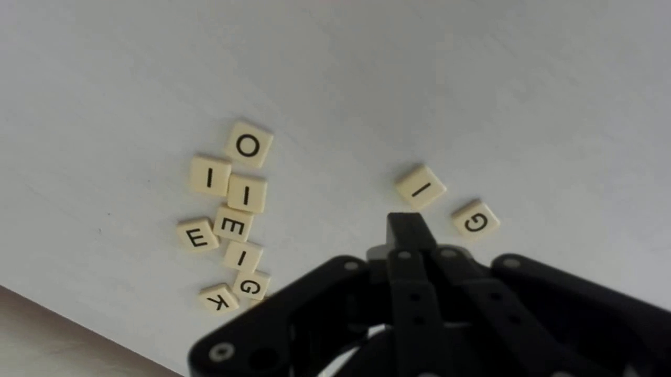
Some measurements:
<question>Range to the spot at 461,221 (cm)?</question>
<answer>Roughly 20.2 cm.</answer>
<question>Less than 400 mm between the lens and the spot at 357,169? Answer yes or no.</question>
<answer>Yes.</answer>
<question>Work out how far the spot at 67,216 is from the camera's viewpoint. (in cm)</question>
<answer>It's about 20.6 cm away.</answer>
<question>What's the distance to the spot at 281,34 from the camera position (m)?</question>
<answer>Estimated at 0.158 m.</answer>
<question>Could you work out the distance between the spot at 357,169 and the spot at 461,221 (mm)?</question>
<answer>63 mm or so.</answer>
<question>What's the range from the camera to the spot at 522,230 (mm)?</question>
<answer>Looks like 206 mm.</answer>
